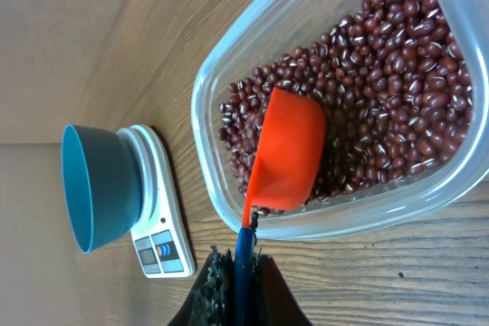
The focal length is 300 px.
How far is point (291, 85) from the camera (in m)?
0.176
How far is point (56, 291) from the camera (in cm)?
97.9
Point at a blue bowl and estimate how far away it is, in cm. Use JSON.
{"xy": [102, 193], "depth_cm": 32.4}
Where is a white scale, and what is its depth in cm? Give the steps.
Position in the image: (158, 235)
Opposite edges: (132, 125), (169, 276)
Size in pixels = √((169 − 132)² + (276 − 125)²) = 155 px
Real size ≈ 20.9 cm
Depth = focal length × real size ÷ size in pixels = 300 × 20.9 ÷ 155 = 40.5 cm
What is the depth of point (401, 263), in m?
0.177
